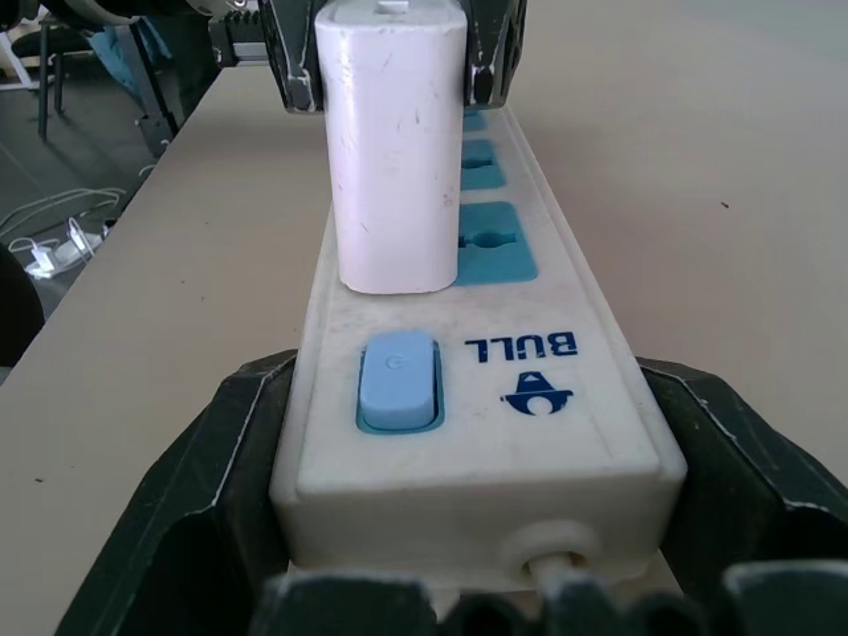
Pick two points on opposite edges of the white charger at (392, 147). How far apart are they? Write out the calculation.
Real size: about 2.2 cm
Edge pixels: (329, 147), (461, 147)
Size in pixels = 461 - 329 = 132 px
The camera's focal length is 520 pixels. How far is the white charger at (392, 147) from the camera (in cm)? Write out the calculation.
Distance = focal length * real size / size in pixels = 520 * 2.2 / 132 = 8.7 cm
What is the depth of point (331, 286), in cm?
10.0
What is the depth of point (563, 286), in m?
0.10
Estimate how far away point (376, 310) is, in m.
0.09
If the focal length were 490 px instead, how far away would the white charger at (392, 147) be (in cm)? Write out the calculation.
Distance = focal length * real size / size in pixels = 490 * 2.2 / 132 = 8.2 cm
